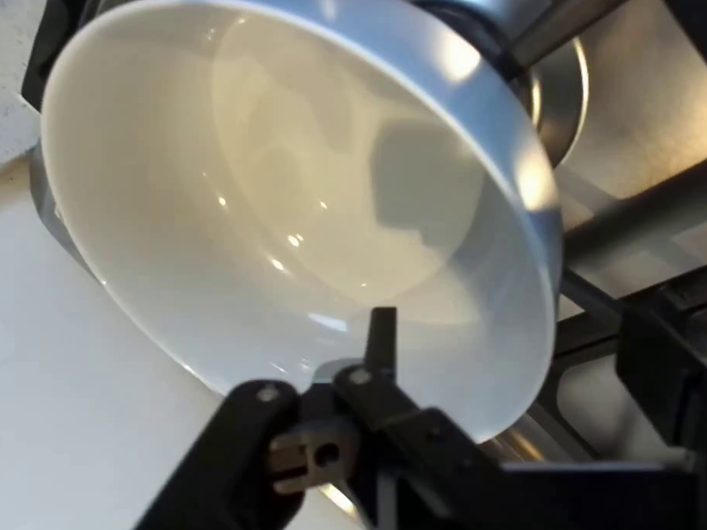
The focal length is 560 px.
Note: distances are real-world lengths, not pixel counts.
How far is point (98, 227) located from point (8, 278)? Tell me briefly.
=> The distance of point (98, 227) from point (8, 278) is about 21.1 centimetres.
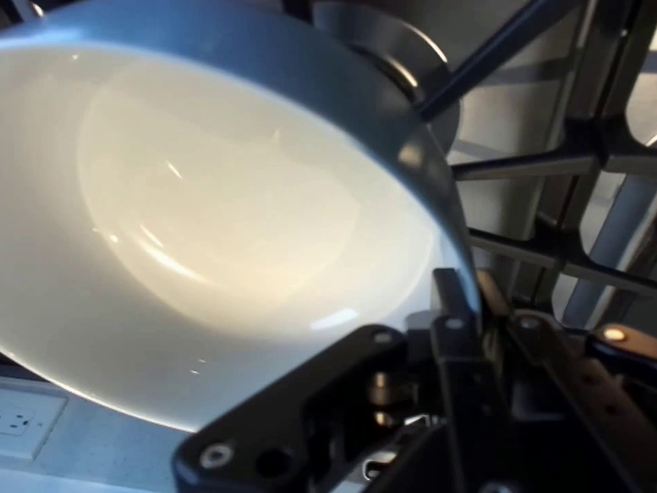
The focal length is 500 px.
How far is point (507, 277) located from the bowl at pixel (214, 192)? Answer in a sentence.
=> The distance of point (507, 277) from the bowl at pixel (214, 192) is about 21.8 centimetres.
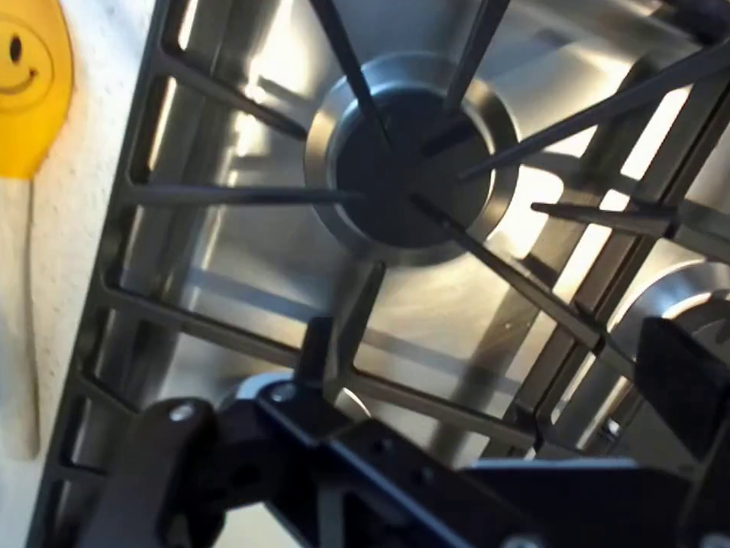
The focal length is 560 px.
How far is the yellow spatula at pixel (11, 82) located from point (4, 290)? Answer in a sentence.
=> The distance of the yellow spatula at pixel (11, 82) from point (4, 290) is about 12.9 centimetres.
